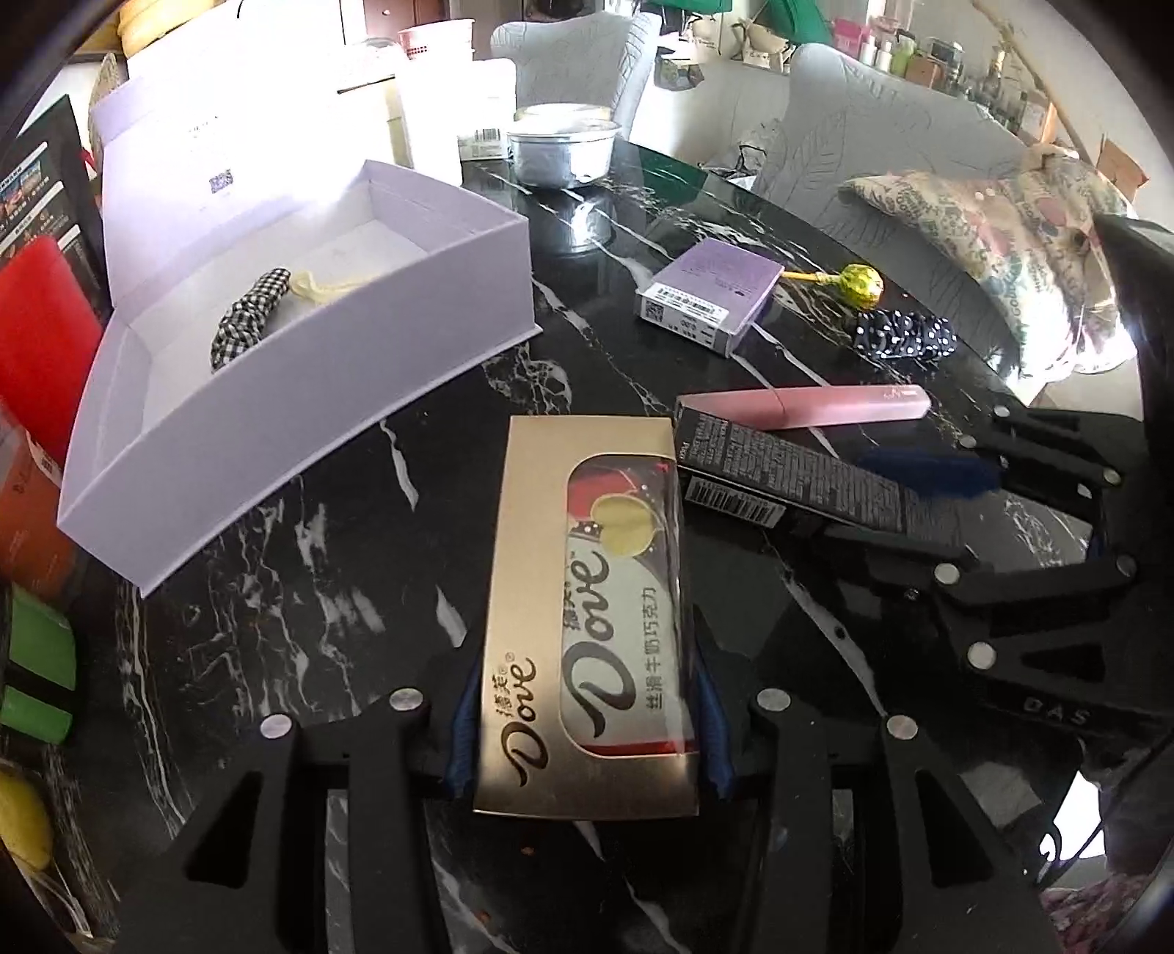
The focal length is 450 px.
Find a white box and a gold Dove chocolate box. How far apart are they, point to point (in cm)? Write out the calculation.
White box: pixel (450, 263), depth ≈ 14.1 cm
Gold Dove chocolate box: pixel (585, 680), depth ≈ 8.4 cm
Difference across the image ≈ 12.9 cm
Depth difference = 14.1 - 8.4 = 5.7 cm
Distance = √(difference across the image² + depth difference²) = √(12.9² + 5.7²) = 14.1 cm
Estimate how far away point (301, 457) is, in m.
0.151
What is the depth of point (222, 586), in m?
0.127
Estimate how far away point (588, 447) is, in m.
0.113
